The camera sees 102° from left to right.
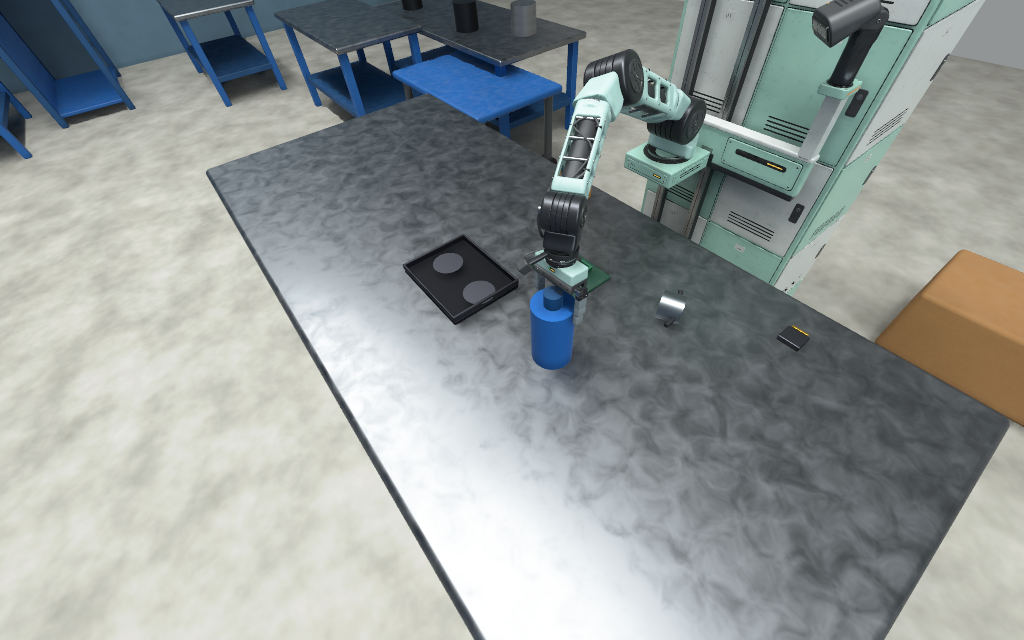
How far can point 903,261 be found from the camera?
2.359 metres

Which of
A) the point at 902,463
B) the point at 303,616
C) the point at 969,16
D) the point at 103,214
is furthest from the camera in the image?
the point at 103,214

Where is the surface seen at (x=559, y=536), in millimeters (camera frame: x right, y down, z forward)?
(88, 399, 772)

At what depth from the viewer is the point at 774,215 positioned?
1.240m

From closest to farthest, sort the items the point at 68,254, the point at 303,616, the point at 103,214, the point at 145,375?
1. the point at 303,616
2. the point at 145,375
3. the point at 68,254
4. the point at 103,214

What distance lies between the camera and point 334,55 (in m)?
5.207

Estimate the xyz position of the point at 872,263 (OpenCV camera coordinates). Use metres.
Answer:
(2.034, -0.319, 2.363)

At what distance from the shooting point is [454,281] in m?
1.206

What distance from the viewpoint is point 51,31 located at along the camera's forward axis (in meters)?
4.840

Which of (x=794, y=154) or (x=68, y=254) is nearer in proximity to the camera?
(x=794, y=154)

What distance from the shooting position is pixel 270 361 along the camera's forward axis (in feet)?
7.042

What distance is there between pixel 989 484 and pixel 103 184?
573.3 cm

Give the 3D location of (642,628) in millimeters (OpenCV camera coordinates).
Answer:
(211, 499, 677)

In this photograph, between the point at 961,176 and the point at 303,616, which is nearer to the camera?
the point at 303,616

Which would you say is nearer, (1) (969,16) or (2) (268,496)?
(1) (969,16)

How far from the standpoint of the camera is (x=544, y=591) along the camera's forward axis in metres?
0.717

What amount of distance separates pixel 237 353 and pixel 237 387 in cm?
22.8

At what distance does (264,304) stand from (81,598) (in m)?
1.428

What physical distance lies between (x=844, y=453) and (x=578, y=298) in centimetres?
61.9

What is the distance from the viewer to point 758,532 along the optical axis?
758 mm

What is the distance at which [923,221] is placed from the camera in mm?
2571

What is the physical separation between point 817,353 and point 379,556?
1542mm

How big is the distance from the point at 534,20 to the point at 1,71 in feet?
20.678
